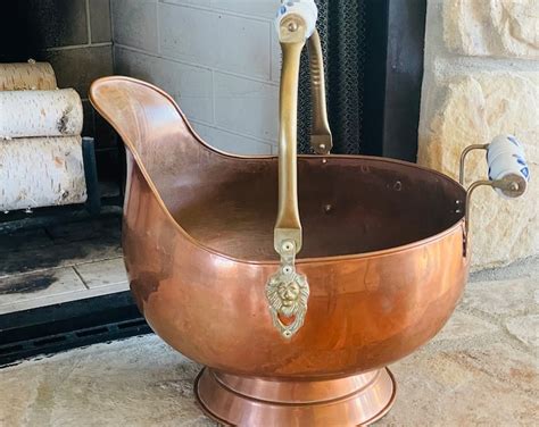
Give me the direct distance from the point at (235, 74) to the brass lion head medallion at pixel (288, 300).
0.73 m
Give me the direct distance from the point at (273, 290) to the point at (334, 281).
0.07 m
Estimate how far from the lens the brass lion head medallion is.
1.40 m
